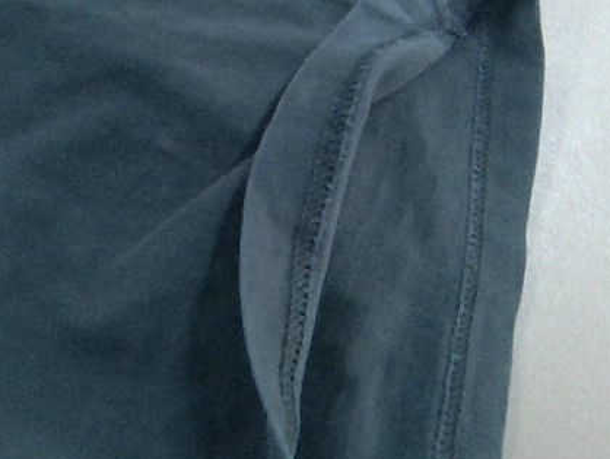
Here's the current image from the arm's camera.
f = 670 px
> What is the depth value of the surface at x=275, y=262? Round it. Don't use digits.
Nineteen centimetres
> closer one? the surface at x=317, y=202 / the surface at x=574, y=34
The surface at x=317, y=202
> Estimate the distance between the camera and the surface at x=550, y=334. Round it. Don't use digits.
Twenty-one centimetres
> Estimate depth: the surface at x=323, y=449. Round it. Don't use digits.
Eighteen centimetres
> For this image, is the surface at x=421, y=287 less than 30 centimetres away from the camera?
Yes
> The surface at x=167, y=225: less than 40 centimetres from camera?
Yes
